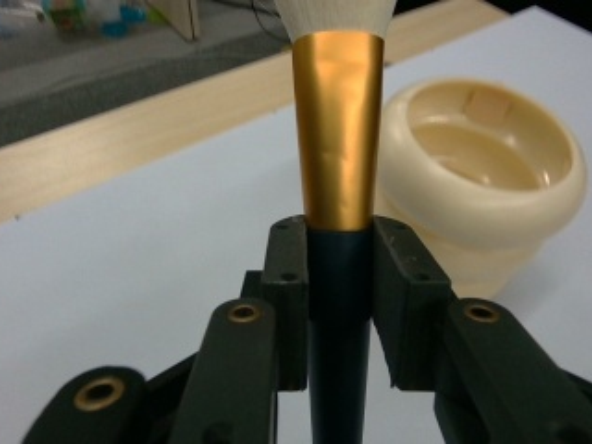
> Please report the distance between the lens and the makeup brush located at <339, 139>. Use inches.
3.4 in
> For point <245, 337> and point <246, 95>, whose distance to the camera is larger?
Point <246, 95>
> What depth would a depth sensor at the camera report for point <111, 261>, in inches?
9.7 in
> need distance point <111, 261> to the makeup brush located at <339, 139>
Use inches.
8.0 in
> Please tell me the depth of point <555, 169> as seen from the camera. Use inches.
7.7 in
